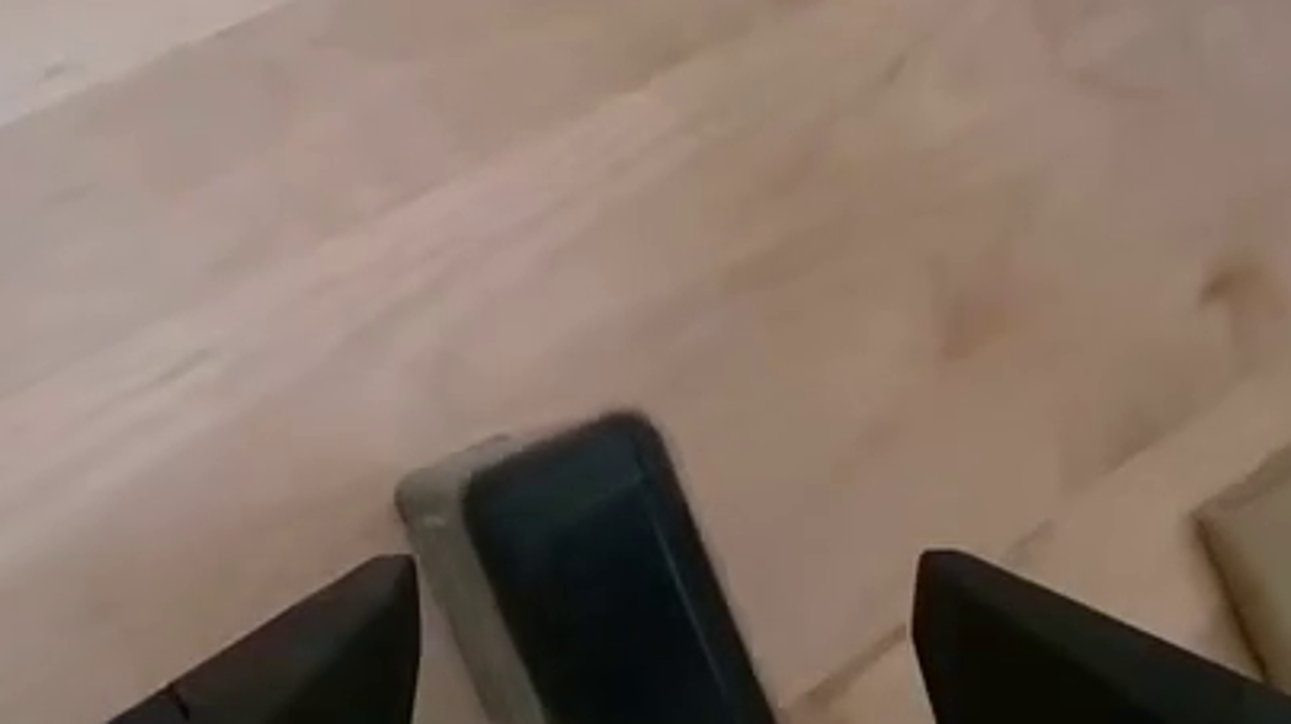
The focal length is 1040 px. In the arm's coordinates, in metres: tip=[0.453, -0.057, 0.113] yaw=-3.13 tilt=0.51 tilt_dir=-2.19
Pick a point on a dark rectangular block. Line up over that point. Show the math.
Dark rectangular block: at (597, 623)
Where the gripper would land: (553, 576)
Offset right in the picture ≈ 0.006 m
Offset up in the picture ≈ -0.007 m
Picture right, in the arm's axes = (cos(yaw), sin(yaw)) = (cos(-3.13), sin(-3.13)) = (-1.000, -0.012)
Picture up, in the arm's axes = (-sin(yaw), cos(yaw)) = (0.012, -1.000)
Move = offset right * picture right + offset up * picture up = 0.006 * (-1.000, -0.012) + (-0.007) * (0.012, -1.000) = (-0.006, 0.007) m
New position = tip + move = (0.453, -0.057) + (-0.006, 0.007) = (0.447, -0.050) m
Length of the move = sqrt((-0.006)^2 + 0.007^2) = 0.009 m
Lined up before moving (within 0.02 m)? 0.009 < 0.02, so yes
